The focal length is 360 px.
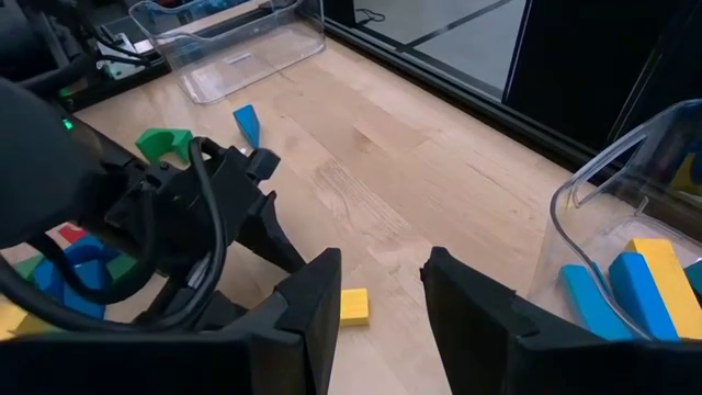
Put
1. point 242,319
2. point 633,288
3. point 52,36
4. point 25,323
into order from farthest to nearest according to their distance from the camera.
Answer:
point 25,323 > point 633,288 > point 52,36 > point 242,319

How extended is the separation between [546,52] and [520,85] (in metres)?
0.192

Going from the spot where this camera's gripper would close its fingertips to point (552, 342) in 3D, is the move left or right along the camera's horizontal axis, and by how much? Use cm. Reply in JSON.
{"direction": "right", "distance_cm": 2.1}

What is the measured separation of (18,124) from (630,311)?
34.3 cm

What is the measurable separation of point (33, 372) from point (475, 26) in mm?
2632

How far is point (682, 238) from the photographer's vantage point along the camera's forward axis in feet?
0.918

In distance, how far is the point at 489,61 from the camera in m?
1.984

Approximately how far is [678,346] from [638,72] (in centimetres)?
141.3

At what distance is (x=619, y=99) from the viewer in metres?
1.178

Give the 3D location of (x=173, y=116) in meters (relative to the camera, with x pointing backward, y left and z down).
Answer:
(-0.497, 0.252, -0.115)

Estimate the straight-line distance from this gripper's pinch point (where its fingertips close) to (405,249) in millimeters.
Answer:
203

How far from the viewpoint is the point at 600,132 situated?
4.220 ft

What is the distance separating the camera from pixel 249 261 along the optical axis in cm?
32.1

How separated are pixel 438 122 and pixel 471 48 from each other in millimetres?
1962

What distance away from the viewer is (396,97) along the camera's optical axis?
45.9 cm

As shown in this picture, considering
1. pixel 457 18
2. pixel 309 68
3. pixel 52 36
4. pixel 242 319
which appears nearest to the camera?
pixel 242 319

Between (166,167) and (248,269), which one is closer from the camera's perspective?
(166,167)

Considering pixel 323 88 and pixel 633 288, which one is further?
pixel 323 88

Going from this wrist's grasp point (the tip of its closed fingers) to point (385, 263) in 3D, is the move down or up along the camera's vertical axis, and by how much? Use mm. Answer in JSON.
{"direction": "down", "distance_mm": 36}

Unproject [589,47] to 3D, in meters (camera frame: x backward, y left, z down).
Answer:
(-1.197, -0.800, -0.513)

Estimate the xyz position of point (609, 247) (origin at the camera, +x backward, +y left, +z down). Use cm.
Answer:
(-28.5, -20.6, 3.9)

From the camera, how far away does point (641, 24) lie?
3.392ft

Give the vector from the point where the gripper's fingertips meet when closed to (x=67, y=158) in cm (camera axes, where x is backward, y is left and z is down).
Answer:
(-3.5, 12.7, -3.5)

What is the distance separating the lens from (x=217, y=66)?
0.529 metres

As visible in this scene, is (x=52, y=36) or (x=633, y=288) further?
(x=633, y=288)

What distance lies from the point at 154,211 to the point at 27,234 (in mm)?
67

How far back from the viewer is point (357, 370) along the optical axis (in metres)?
0.249
